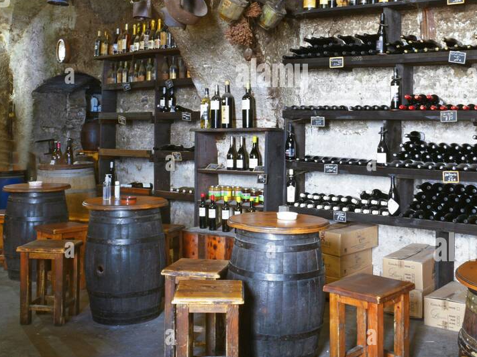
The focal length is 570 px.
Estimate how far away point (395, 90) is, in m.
4.934
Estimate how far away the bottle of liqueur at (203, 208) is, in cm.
556.2
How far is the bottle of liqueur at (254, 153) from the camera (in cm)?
550.8
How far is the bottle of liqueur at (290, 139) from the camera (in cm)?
552.7
